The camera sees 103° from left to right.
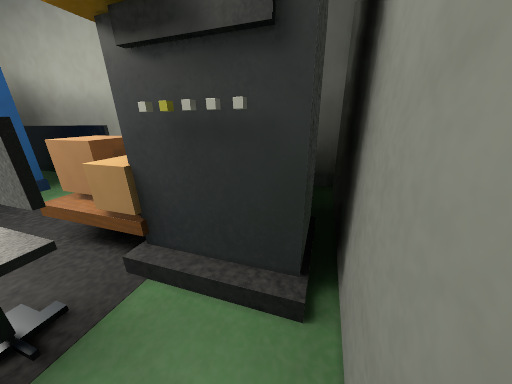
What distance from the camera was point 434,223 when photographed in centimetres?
31.9

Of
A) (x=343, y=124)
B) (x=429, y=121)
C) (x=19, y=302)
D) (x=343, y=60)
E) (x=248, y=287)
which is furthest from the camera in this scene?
(x=343, y=60)

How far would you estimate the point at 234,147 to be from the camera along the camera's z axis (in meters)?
1.105

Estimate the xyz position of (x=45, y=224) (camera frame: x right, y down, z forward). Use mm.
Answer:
(-2333, 360, 2245)

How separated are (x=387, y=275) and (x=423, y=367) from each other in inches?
8.21

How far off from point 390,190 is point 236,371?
100.7 centimetres

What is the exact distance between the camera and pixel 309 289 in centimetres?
135.0

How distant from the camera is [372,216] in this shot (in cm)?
69.0

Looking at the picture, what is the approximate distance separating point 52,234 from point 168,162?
1.792 m

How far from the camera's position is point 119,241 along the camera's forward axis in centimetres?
190.7

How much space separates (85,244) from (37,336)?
93.9cm

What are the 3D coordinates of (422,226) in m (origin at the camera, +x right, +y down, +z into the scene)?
(0.291, 0.060, 0.355)

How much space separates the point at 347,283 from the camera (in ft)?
3.423

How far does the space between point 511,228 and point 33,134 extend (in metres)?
6.746

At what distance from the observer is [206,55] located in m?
0.992

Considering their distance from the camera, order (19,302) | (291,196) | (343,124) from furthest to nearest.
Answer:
(343,124)
(19,302)
(291,196)

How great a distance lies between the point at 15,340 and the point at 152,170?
107.9 cm

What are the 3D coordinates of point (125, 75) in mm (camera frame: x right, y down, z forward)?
(-755, -674, 1173)

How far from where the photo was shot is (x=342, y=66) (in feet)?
8.997

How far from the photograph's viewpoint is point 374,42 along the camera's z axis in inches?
37.99

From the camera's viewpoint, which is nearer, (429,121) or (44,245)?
(429,121)

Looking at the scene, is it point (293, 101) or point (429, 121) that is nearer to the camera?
point (429, 121)

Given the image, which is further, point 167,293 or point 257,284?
point 167,293
